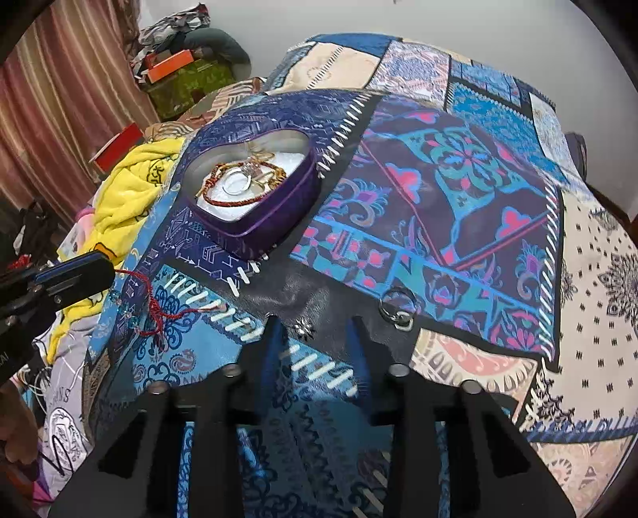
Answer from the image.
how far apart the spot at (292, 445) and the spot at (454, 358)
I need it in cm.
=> 9.3
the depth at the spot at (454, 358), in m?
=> 0.108
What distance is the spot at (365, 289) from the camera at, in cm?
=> 13.6
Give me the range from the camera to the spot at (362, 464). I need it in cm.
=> 8.1
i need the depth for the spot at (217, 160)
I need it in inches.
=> 6.9
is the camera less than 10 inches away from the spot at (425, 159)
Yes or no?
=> Yes
